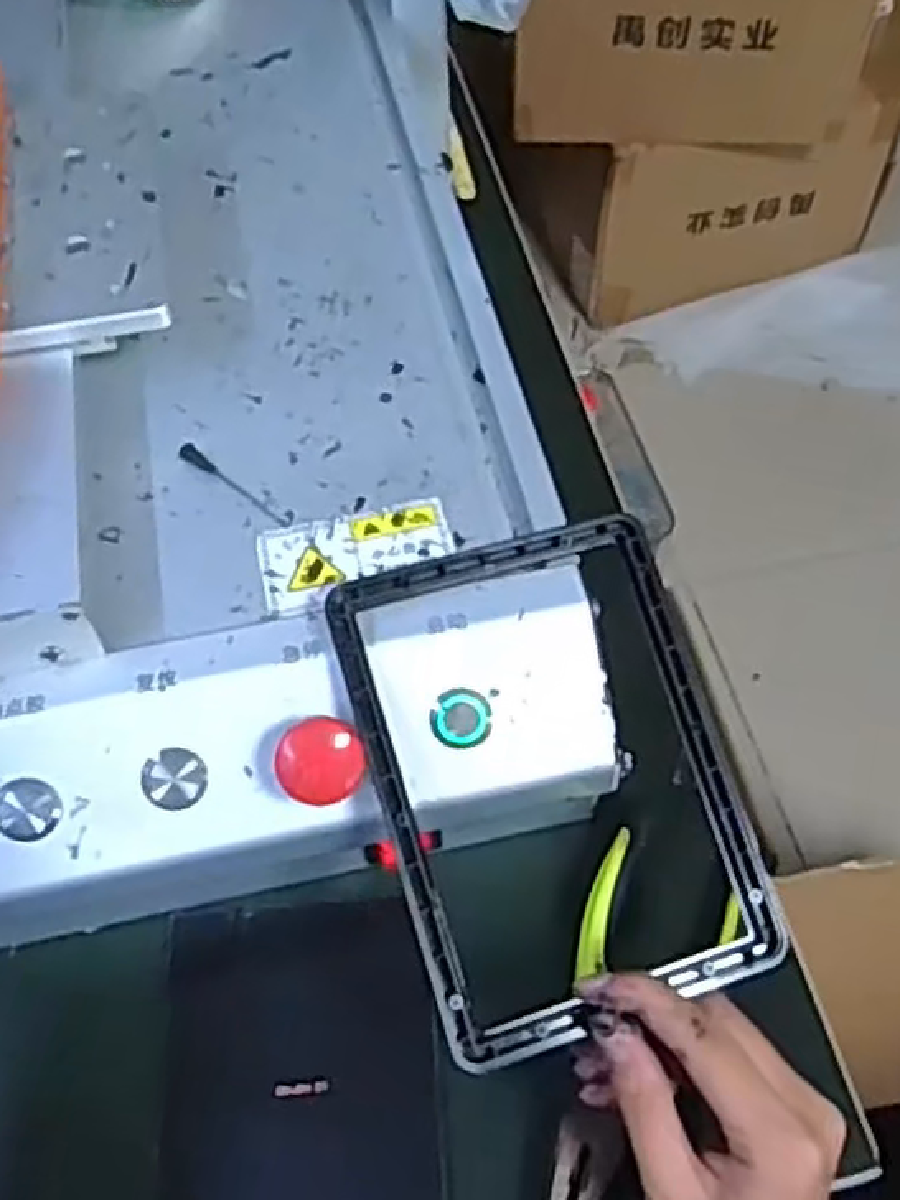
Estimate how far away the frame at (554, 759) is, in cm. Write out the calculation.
Edges: (433, 558), (575, 1043)
Real size ≈ 17.4 cm
Size in pixels = √((575 − 433)² + (1043 − 558)²) = 505 px
Focal length ≈ 1150 px
Distance = focal length × real size / size in pixels = 1150 × 17.4 / 505 = 39.6 cm
